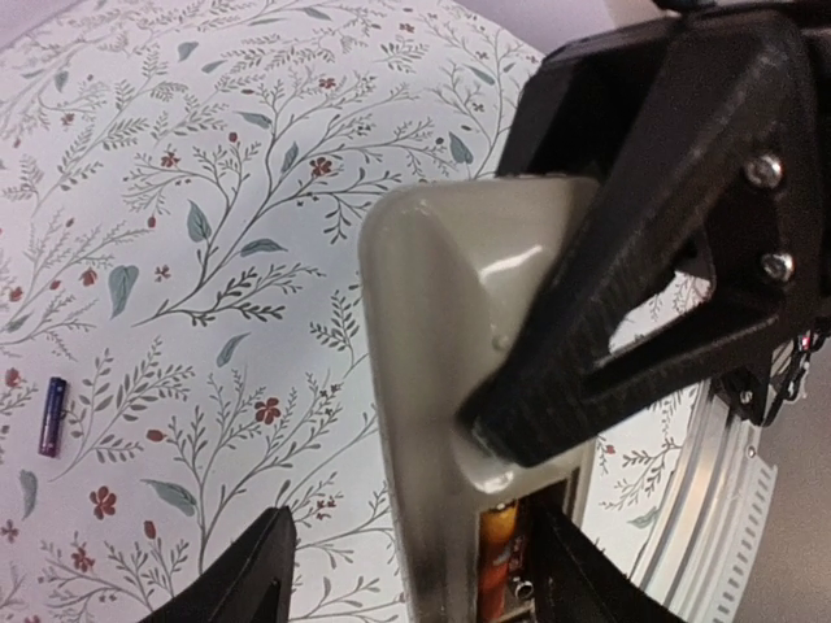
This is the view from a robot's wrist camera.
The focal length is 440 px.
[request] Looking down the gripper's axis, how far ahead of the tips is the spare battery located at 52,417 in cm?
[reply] ~7.2 cm
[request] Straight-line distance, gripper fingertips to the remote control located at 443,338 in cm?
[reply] ~5.7 cm
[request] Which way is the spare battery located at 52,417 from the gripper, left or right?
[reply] left
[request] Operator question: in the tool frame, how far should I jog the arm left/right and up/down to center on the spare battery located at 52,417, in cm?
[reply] left by 19.0 cm and down by 4.0 cm
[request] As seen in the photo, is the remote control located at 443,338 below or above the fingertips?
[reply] above
